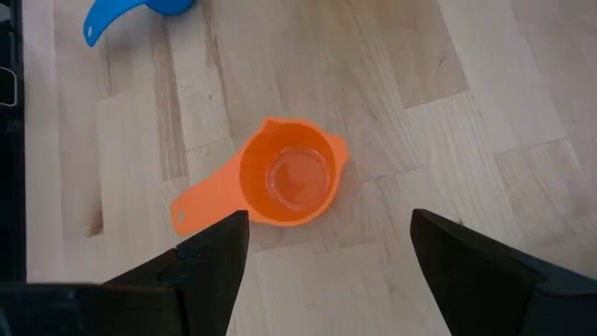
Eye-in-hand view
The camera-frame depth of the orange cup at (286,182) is 23.8 centimetres.
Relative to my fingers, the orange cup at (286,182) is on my left.
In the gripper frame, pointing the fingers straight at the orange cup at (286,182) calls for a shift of 2.2 centimetres to the left and 3.7 centimetres down.
